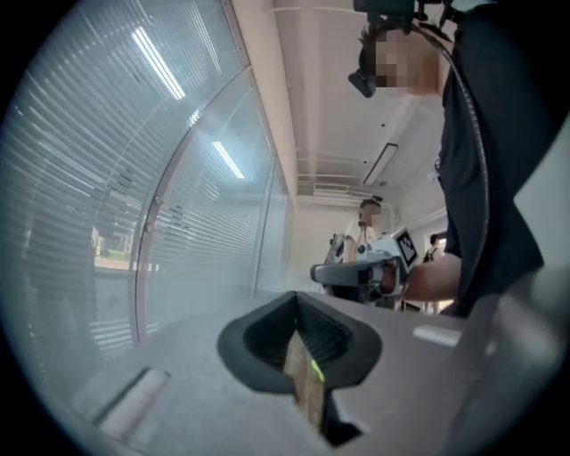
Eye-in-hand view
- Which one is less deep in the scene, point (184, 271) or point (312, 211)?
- Point (184, 271)
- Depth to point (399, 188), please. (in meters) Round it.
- 3.12 m
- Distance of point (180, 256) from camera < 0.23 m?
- Nope
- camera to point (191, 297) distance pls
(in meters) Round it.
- 0.49 m
